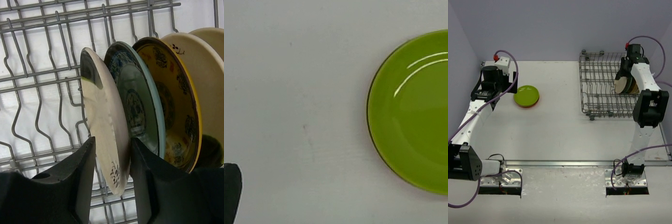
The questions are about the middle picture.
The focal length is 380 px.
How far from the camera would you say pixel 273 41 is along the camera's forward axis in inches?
16.42

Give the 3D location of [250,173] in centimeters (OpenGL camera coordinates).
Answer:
(-8.7, -6.3, -39.1)

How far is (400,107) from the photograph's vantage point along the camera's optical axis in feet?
1.163

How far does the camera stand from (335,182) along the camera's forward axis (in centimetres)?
37.0

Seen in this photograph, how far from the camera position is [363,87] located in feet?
1.261

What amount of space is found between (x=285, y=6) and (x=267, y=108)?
115 mm

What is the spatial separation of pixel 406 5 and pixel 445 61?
0.260ft

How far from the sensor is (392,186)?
35.7 centimetres

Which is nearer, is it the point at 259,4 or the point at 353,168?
the point at 353,168

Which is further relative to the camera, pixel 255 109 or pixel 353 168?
pixel 255 109

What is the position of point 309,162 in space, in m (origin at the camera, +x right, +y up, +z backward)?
(-0.026, -0.051, -0.380)

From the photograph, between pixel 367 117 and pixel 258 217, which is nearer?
pixel 367 117

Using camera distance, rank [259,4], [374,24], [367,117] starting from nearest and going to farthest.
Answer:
[367,117] → [374,24] → [259,4]

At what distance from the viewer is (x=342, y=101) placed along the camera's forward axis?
38.6 centimetres

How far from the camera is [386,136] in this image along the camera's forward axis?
34.2 centimetres

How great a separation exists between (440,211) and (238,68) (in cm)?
25.7

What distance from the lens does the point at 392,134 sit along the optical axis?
345 millimetres

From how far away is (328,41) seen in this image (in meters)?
0.403

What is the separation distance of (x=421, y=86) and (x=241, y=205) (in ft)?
0.706

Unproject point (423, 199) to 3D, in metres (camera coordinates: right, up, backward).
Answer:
(0.083, -0.083, -0.348)

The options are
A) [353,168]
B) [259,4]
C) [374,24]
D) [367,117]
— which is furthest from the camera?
[259,4]

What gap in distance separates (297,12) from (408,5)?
0.392ft

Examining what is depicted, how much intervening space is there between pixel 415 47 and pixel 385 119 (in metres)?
0.072
